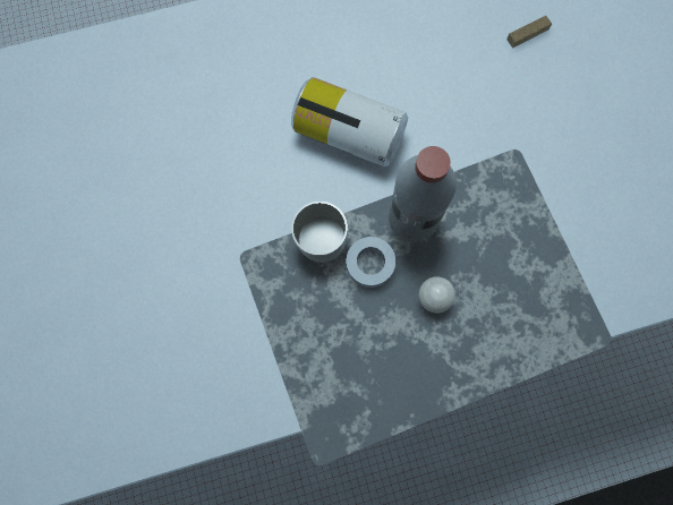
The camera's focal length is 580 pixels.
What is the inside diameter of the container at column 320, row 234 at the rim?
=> Around 5.6 centimetres.
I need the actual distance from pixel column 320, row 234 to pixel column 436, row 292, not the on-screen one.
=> Around 15.0 centimetres.
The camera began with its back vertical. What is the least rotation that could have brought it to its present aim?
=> Around 77°.
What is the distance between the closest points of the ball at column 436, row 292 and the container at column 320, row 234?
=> Around 9.6 centimetres.
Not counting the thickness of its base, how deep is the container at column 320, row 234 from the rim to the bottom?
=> Around 4.7 centimetres.
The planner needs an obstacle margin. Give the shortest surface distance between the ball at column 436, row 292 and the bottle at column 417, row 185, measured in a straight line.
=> Around 4.7 centimetres.
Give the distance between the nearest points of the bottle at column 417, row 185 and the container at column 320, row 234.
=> Around 5.1 centimetres.
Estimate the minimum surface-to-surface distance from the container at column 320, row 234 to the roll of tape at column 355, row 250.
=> Around 0.6 centimetres.
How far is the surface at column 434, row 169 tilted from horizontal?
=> Around 0°.
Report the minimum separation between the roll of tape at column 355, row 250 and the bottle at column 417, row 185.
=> Around 1.8 centimetres.
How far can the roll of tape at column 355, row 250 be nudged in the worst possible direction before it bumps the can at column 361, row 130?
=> Around 8.3 centimetres.
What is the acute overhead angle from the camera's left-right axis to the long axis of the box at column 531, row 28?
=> Around 28°.
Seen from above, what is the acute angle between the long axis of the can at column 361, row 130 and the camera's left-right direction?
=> Around 23°.
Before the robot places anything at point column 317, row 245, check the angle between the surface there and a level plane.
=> Around 0°.
